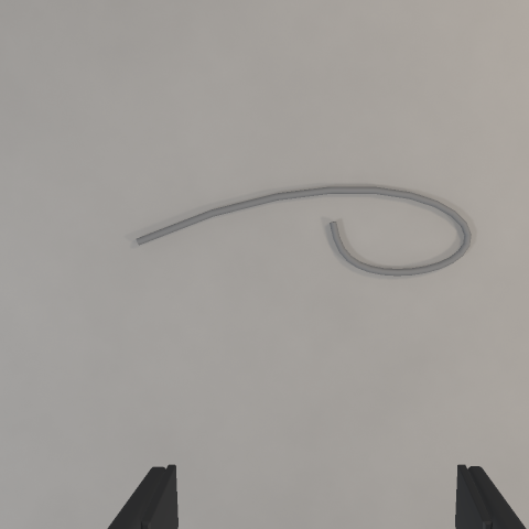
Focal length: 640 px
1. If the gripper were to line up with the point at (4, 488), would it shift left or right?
Left!
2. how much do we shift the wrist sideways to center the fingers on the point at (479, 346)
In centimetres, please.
Something like 10.5 centimetres to the right.
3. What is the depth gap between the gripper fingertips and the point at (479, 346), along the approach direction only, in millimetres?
Approximately 243 millimetres.
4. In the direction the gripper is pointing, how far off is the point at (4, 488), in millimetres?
230 millimetres along the approach axis.
